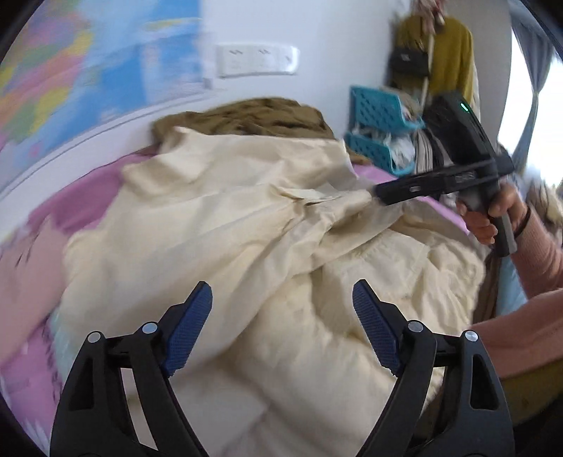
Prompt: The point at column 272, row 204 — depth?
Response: About 26.9 centimeters.

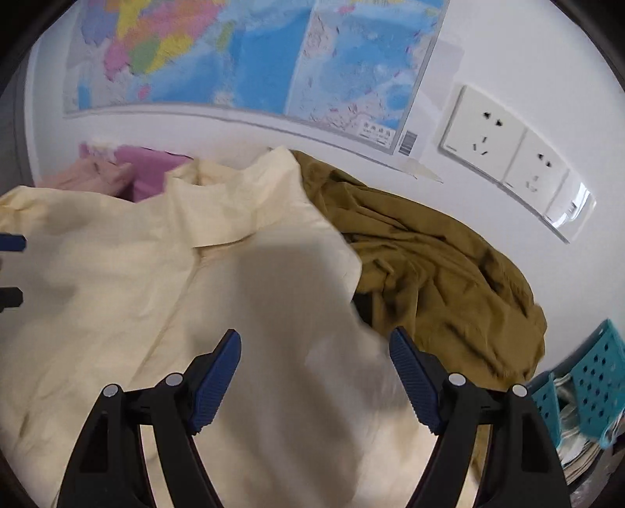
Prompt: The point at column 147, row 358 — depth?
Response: About 14.5 centimeters.

